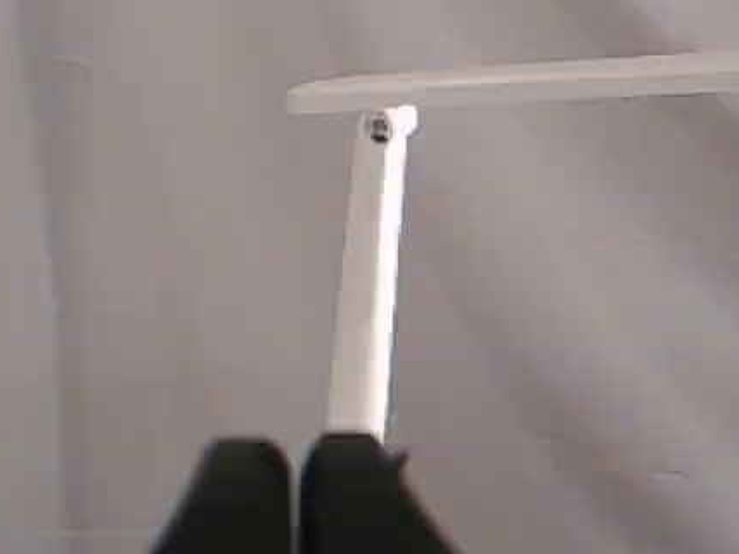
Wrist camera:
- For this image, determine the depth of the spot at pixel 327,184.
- The depth is 1714 mm.
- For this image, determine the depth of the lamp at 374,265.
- The depth is 762 mm.
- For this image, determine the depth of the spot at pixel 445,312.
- The depth is 1816 mm.
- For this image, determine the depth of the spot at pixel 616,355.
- The depth is 1855 mm.
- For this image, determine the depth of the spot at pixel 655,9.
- The depth is 1750 mm.
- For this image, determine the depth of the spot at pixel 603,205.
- The depth is 1815 mm.
